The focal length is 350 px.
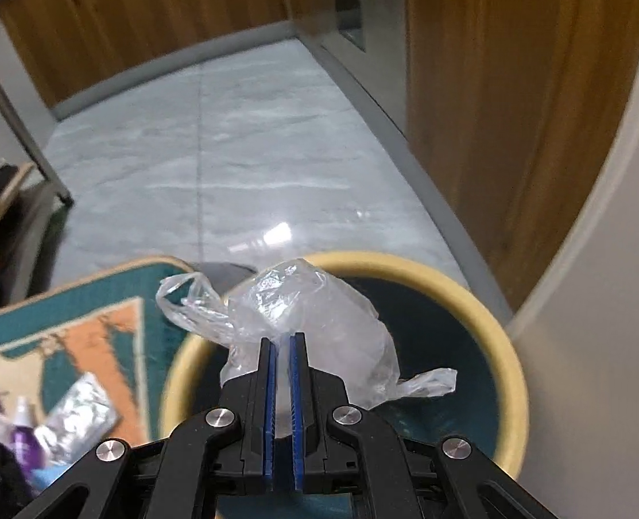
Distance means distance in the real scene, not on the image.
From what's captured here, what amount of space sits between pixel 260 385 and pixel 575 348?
19.0 cm

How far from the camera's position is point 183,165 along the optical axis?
2.823 feet

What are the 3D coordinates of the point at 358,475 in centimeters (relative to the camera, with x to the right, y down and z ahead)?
(0.9, 4.6, 6.5)

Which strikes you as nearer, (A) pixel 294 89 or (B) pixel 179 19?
(A) pixel 294 89

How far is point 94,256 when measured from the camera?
27.71 inches

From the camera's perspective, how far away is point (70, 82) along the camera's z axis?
46.12 inches

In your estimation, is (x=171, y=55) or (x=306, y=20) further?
(x=171, y=55)

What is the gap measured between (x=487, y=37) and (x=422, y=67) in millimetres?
180

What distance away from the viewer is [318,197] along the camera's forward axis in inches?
28.53

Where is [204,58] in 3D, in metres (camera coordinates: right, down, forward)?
(-0.490, -0.896, 1.323)

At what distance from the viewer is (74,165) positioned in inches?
38.80

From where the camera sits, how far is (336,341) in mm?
133

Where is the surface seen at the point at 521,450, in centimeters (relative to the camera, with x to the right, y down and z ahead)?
(13.8, 12.5, 18.2)

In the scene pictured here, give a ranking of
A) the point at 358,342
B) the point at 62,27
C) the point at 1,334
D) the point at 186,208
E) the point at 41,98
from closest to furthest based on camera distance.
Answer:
the point at 358,342 → the point at 1,334 → the point at 186,208 → the point at 62,27 → the point at 41,98

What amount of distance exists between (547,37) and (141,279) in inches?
18.11

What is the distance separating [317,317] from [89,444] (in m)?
0.26

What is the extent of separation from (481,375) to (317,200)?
53.6 cm

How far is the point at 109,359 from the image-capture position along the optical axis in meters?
0.28

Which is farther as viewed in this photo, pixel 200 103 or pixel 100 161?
pixel 200 103

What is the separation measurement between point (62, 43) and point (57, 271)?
1.13 metres

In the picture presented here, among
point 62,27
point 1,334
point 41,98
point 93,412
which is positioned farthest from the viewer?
point 41,98

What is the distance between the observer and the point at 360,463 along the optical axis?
0.218ft

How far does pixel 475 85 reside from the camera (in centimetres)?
35.7
